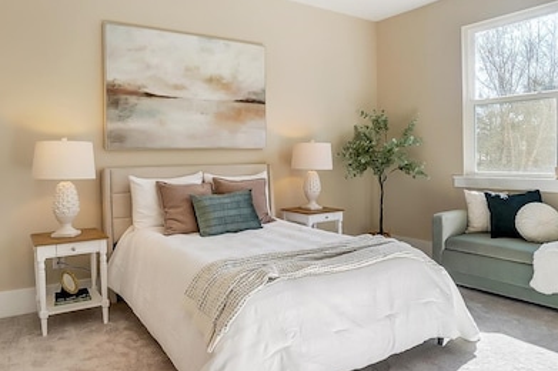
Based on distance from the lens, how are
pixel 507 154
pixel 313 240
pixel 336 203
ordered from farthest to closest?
1. pixel 336 203
2. pixel 507 154
3. pixel 313 240

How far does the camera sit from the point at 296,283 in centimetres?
209

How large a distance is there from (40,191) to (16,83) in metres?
0.84

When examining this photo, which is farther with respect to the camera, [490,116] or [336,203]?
[336,203]

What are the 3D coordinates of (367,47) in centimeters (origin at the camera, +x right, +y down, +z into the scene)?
(110, -170, 541)

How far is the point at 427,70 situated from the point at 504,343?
3.12 meters

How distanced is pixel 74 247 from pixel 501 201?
3495 millimetres

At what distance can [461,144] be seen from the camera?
4575mm

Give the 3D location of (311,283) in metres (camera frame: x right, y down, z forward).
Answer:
(0.16, 0.47, 2.12)

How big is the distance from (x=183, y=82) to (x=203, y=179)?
3.07 feet

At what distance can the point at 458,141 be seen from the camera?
15.1 feet

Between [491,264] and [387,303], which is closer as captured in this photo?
[387,303]

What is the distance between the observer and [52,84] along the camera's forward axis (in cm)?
351

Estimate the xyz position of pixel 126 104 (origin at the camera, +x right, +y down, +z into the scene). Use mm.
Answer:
(-1299, -687, 3770)

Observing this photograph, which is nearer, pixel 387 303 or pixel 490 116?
pixel 387 303

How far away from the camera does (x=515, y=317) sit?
3.21m

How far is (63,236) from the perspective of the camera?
319cm

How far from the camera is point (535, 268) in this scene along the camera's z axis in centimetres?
328

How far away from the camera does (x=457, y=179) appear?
15.1 ft

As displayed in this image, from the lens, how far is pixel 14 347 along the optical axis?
9.28ft

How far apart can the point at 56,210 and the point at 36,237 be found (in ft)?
0.78

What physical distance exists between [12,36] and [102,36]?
65 cm

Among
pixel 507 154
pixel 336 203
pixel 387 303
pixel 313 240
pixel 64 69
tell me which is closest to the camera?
pixel 387 303
